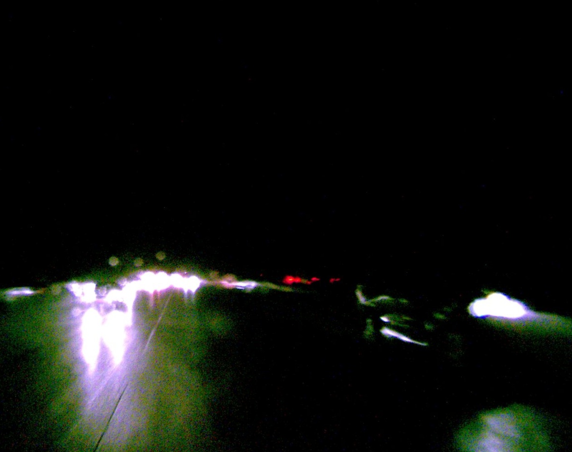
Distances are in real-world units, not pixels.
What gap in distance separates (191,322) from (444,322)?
951cm

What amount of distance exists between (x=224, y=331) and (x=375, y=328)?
4.91m

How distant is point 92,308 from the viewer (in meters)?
23.1

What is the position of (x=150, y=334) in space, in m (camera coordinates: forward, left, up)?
(12.52, 3.99, -3.14)

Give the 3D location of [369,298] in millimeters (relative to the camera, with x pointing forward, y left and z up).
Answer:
(10342, -1753, -1579)

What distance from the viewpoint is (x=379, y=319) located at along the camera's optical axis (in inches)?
385

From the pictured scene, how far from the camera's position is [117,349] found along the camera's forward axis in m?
9.92

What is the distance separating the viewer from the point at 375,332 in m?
9.88

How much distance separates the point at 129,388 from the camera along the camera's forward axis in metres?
1.06

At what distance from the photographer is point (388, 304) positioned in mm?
9841

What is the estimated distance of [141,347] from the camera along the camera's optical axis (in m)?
10.0

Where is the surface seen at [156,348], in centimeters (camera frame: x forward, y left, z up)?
(991, 300, -281)

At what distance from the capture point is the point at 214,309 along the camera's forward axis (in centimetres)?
2247

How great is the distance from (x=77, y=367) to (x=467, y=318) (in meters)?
7.55

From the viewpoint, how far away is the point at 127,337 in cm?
1187

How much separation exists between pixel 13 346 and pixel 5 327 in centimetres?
500
